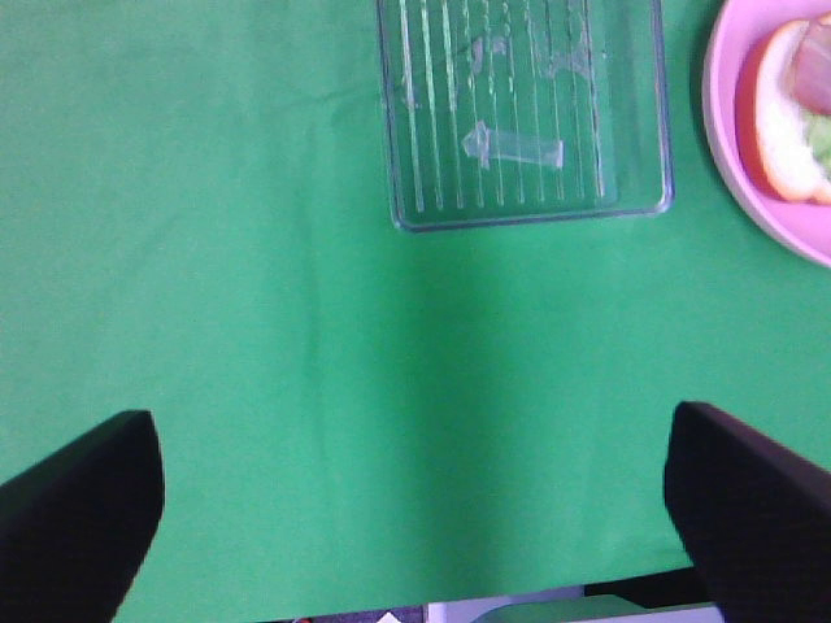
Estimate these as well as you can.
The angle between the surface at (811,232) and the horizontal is 33 degrees.
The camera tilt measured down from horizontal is 85 degrees.
